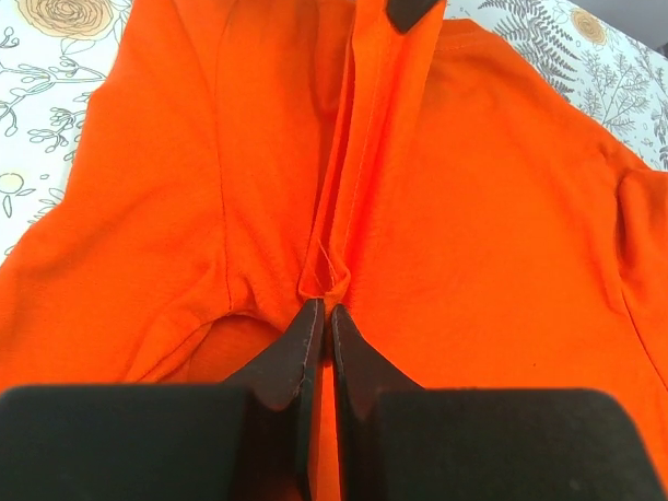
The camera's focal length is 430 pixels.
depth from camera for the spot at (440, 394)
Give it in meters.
0.033 m
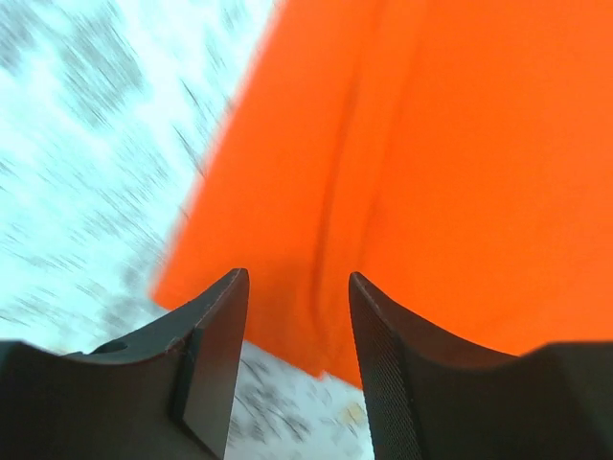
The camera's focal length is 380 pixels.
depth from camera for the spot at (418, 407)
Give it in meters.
0.061 m
